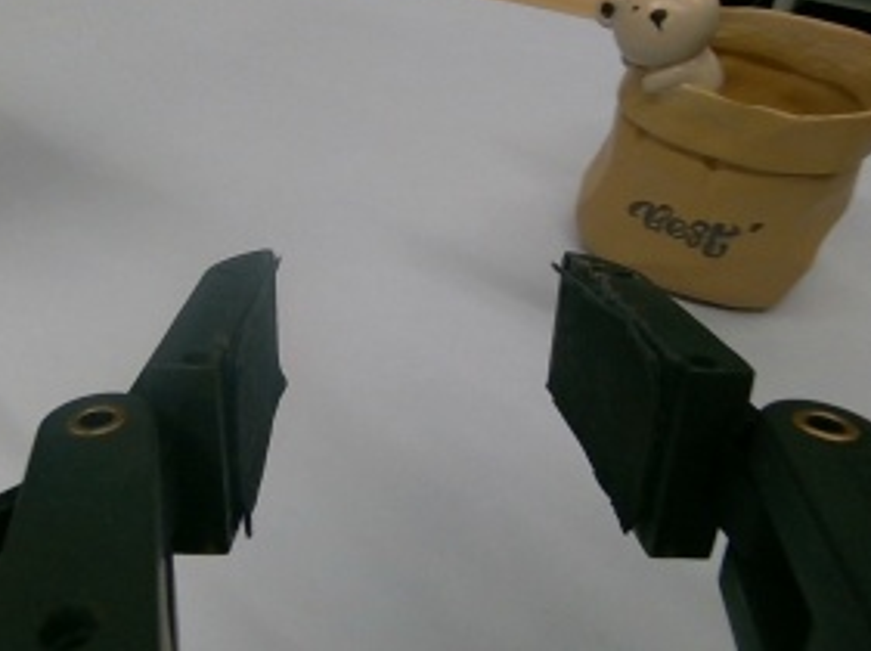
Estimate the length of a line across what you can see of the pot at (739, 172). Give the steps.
Physical span ≈ 7.6 cm
Edges: (621, 87), (847, 204)
Span in the image = √((847 - 621)² + (204 - 87)²) = 254 px
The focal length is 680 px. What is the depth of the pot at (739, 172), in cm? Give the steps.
Depth = focal length · physical span / span in the image = 680 · 7.6 / 254 = 20.3 cm
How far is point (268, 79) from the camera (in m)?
0.380
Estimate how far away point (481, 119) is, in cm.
33.4
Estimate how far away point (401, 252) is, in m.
0.267
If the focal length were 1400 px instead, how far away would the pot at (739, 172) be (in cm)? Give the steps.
Depth = focal length · physical span / span in the image = 1400 · 7.6 / 254 = 41.9 cm
